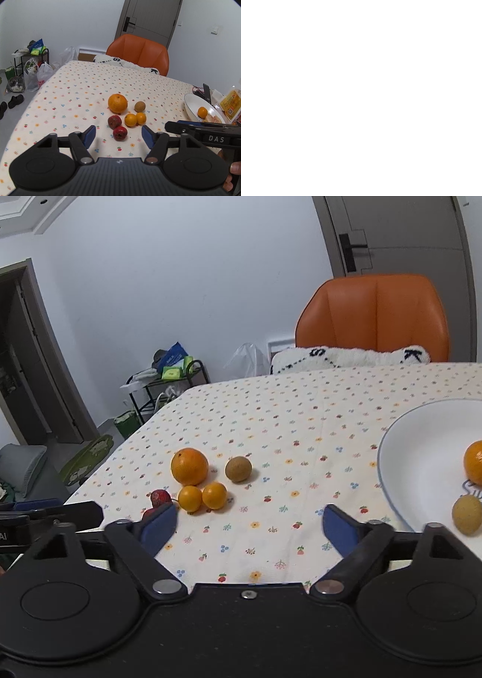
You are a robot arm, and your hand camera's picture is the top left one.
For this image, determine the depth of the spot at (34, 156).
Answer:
About 5.0 centimetres
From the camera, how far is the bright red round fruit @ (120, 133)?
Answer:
About 18.0 centimetres
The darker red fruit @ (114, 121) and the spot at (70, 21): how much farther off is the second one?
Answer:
About 98.4 centimetres
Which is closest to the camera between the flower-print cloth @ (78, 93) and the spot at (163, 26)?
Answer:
The flower-print cloth @ (78, 93)
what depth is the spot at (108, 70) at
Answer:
About 43.1 centimetres
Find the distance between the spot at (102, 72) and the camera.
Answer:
About 40.2 centimetres
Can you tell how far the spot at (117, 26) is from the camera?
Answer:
About 133.6 centimetres
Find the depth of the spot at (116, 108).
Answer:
About 23.0 centimetres
